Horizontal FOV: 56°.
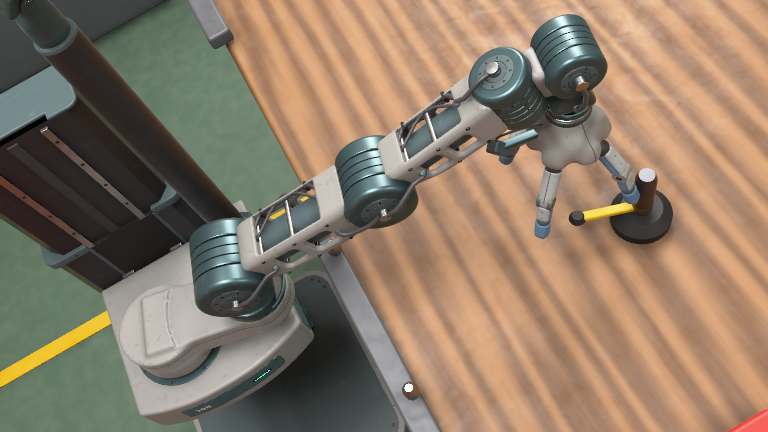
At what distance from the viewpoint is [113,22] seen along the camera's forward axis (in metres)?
2.788

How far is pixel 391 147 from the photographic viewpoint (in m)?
0.903

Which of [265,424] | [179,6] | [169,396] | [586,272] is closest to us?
[586,272]

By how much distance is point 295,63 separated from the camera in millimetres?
1418

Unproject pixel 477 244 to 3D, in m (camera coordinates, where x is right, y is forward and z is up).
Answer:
(0.148, 1.151, -0.045)

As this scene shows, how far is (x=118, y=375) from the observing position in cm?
212.8

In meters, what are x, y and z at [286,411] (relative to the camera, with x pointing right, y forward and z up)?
(-0.227, 1.695, -0.456)

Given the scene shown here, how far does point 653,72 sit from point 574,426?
1.992 feet

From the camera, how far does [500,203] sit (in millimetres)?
1175

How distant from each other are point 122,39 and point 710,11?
7.299ft

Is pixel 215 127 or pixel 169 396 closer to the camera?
pixel 169 396

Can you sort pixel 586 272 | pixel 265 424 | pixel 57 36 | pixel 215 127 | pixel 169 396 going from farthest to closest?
1. pixel 215 127
2. pixel 265 424
3. pixel 169 396
4. pixel 586 272
5. pixel 57 36

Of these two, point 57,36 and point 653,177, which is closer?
point 57,36

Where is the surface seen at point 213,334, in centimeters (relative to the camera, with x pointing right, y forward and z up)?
(-26.1, 111.4, -18.2)

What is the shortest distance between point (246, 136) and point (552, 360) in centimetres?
162.8

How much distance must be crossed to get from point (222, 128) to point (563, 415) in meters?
1.767

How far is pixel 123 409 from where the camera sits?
207.4cm

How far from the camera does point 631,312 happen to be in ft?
3.431

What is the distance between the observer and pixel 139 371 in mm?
1201

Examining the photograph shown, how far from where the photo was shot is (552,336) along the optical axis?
1.056 metres

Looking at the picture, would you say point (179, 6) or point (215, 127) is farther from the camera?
point (179, 6)

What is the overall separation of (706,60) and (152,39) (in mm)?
2136

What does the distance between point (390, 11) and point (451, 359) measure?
71.0 centimetres
